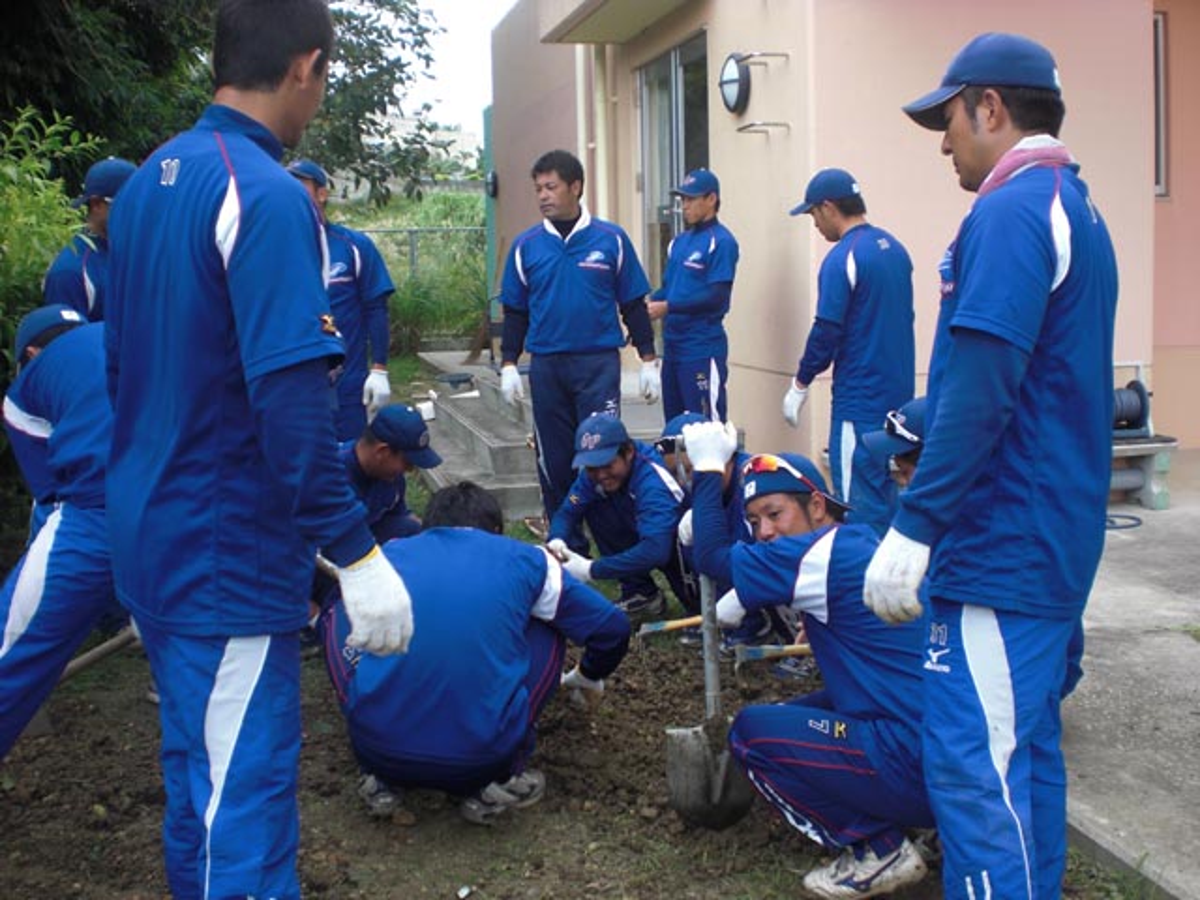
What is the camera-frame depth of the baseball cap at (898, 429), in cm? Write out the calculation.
Edges: (862, 445), (926, 407)
Real span across the line of sight ≈ 23.0 cm
Apparent span = √((926 − 862)² + (445 − 407)²) = 74 px
Focal length ≈ 1320 px
Depth = focal length × real span / apparent span = 1320 × 23.0 / 74 = 410.3 cm
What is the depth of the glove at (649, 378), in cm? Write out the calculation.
Edges: (650, 360), (650, 401)
Real span across the line of sight ≈ 16.5 cm
Apparent span = 401 − 360 = 41 px
Depth = focal length × real span / apparent span = 1320 × 16.5 / 41 = 531.2 cm
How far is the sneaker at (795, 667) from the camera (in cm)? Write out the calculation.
Edges: (773, 670), (816, 667)
Real span across the line of sight ≈ 14.4 cm
Apparent span = √((816 − 773)² + (670 − 667)²) = 43 px
Depth = focal length × real span / apparent span = 1320 × 14.4 / 43 = 442.0 cm
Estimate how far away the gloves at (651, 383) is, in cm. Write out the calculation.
Edges: (650, 360), (650, 402)
Real span across the line of sight ≈ 16.7 cm
Apparent span = 402 − 360 = 42 px
Depth = focal length × real span / apparent span = 1320 × 16.7 / 42 = 524.9 cm
